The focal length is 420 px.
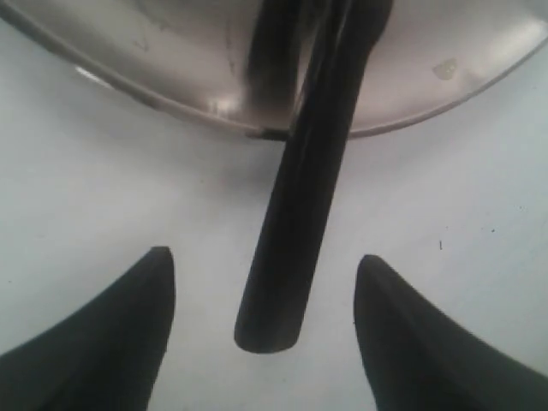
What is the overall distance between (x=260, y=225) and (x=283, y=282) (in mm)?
42

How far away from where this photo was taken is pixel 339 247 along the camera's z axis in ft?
0.621

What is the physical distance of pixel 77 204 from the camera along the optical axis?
130 mm

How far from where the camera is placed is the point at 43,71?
112 mm

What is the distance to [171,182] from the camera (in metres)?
0.141

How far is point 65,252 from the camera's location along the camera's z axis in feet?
0.442

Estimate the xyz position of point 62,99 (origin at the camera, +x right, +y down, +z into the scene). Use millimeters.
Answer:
(-58, -24, 117)

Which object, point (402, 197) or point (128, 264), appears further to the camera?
point (402, 197)

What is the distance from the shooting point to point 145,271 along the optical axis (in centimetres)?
9.7

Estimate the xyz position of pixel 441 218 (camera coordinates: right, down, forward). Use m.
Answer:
(0.085, 0.016, 0.213)

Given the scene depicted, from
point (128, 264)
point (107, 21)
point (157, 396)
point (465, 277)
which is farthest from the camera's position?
point (465, 277)

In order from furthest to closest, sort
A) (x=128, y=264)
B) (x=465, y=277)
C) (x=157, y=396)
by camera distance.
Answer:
1. (x=465, y=277)
2. (x=128, y=264)
3. (x=157, y=396)

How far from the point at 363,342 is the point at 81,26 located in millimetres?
110

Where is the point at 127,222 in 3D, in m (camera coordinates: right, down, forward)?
(-0.048, 0.012, 0.140)

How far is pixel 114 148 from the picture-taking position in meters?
0.128

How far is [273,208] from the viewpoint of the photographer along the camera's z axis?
12.4cm

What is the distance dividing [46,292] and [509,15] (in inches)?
7.94

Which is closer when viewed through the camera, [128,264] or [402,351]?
[402,351]

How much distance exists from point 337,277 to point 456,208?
73mm

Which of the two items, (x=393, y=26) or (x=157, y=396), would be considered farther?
(x=393, y=26)

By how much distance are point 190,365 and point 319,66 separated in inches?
5.22

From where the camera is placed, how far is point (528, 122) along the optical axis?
0.213m

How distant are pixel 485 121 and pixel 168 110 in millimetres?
150
